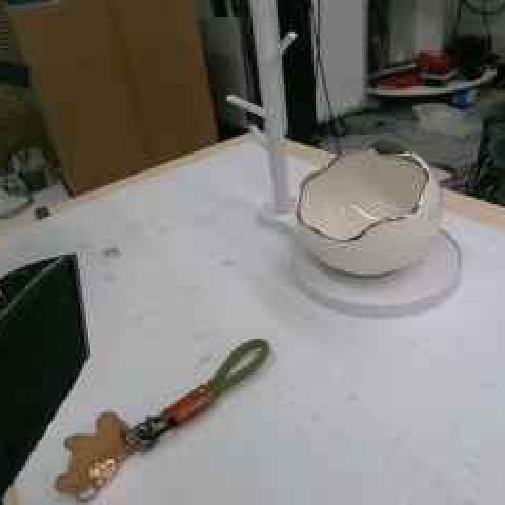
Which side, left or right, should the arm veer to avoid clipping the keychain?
right

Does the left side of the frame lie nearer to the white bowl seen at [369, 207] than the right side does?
no

